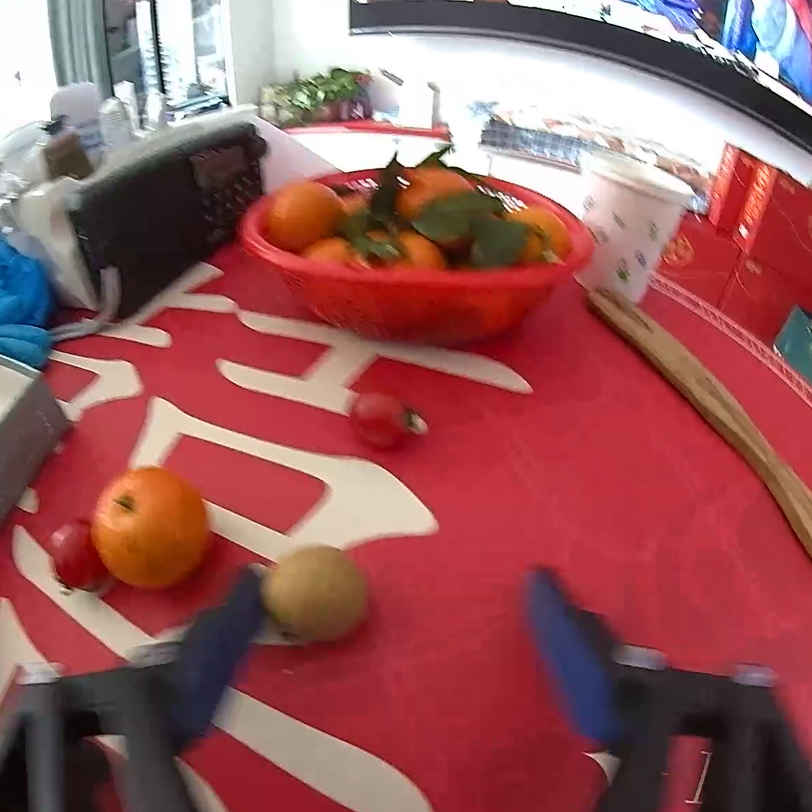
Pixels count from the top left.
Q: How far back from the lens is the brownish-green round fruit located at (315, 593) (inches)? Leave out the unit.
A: 3.9
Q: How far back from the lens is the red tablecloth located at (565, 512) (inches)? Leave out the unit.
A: 5.4
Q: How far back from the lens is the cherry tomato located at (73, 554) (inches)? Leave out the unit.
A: 4.1
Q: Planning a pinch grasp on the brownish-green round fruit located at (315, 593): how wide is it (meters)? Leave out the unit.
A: 0.028
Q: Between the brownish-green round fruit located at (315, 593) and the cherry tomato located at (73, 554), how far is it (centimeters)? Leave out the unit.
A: 8.2
